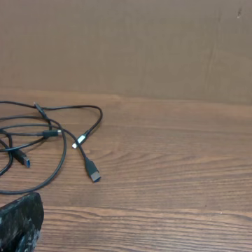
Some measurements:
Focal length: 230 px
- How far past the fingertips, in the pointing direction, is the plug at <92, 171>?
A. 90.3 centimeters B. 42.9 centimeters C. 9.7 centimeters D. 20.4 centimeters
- D.
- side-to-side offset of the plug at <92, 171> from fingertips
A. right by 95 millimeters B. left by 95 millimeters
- B.
